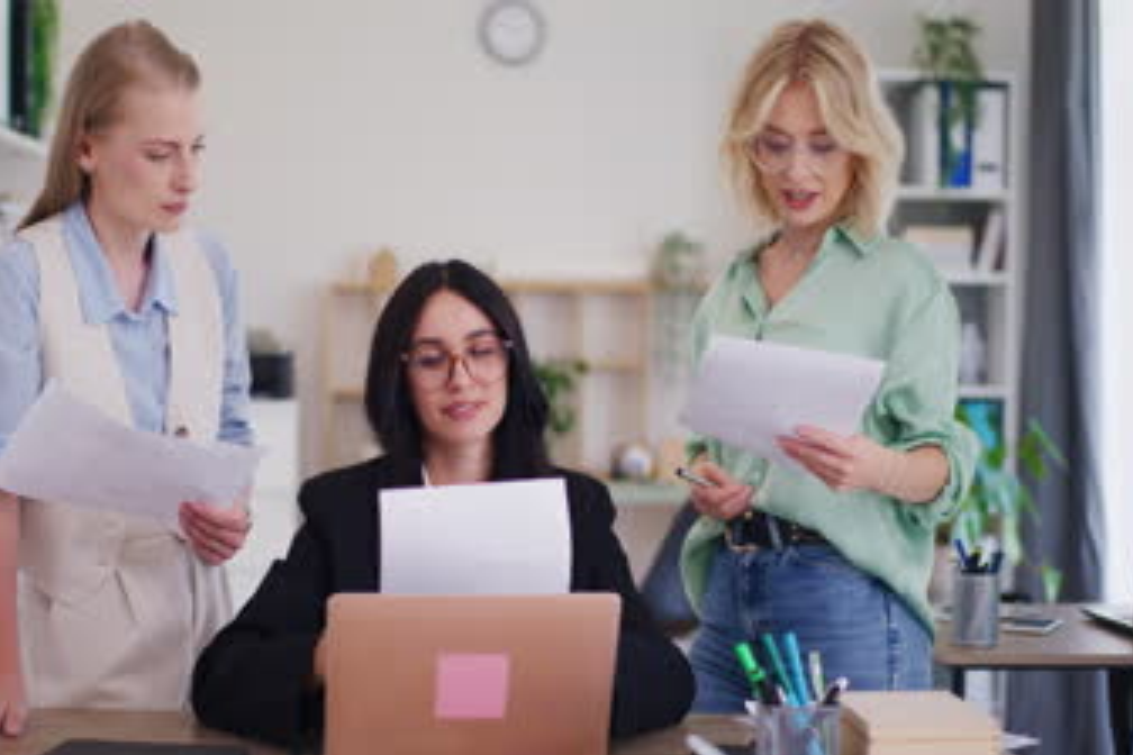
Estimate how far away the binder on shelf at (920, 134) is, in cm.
508.6
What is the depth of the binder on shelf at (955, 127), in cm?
507.4
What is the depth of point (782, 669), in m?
1.557
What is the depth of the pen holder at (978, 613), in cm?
264.3
